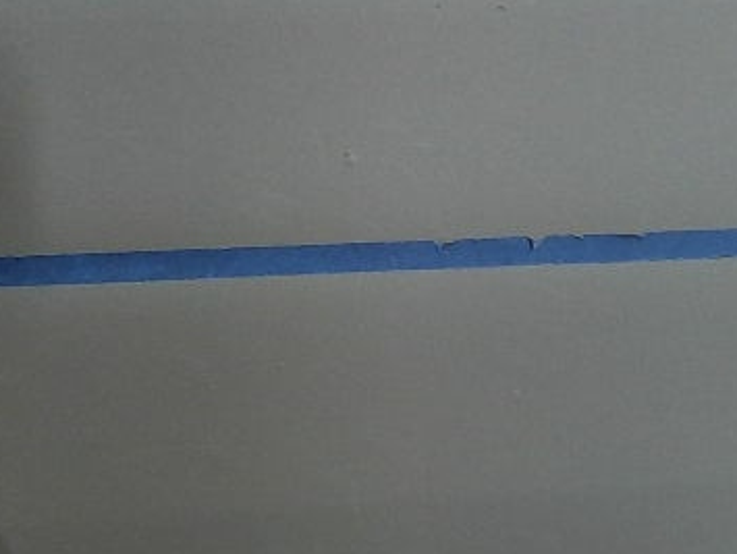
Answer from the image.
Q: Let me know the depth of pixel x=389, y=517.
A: The camera is 319 mm from pixel x=389, y=517.
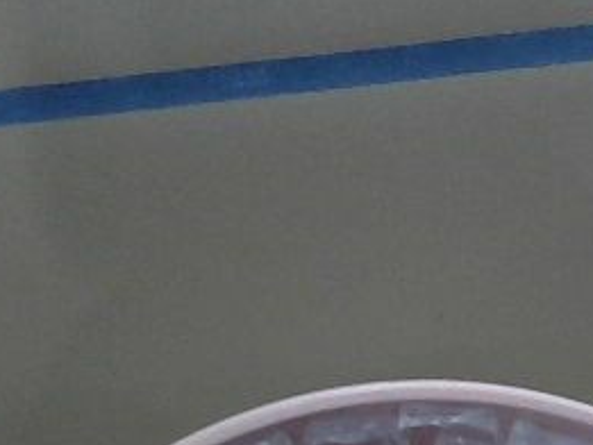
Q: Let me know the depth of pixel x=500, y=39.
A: The camera is 287 mm from pixel x=500, y=39.
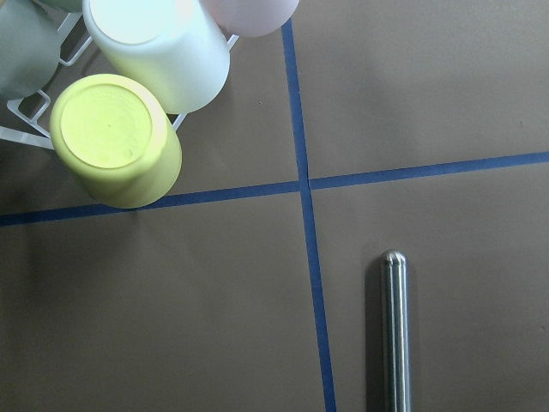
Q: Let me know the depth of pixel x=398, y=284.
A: The camera is 349 mm from pixel x=398, y=284.
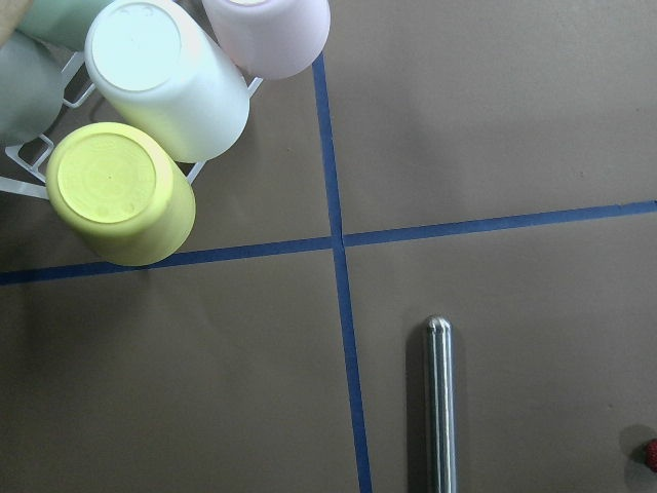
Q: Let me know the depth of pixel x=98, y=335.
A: The camera is 380 mm from pixel x=98, y=335.
